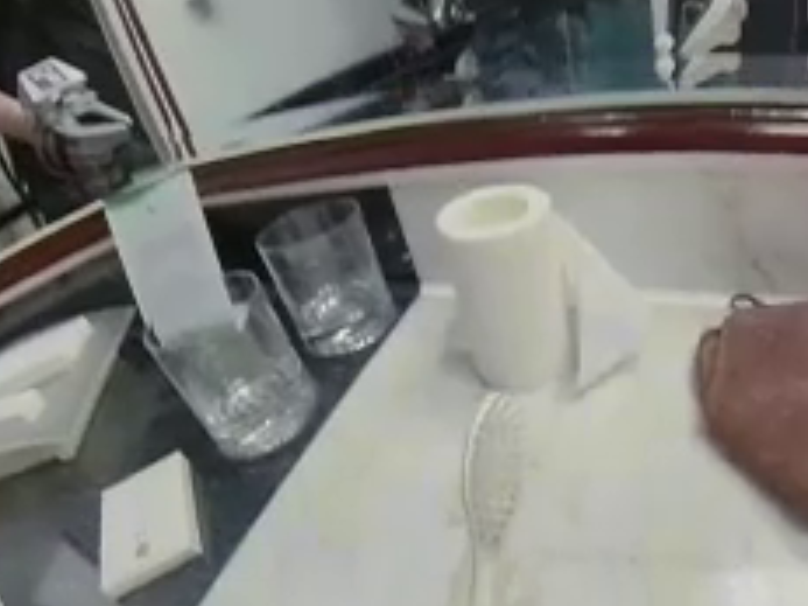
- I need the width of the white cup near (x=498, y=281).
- Roughly 5.7 cm
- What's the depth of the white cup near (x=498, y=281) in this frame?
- Roughly 27.2 cm
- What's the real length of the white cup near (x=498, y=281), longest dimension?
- Roughly 11.7 cm
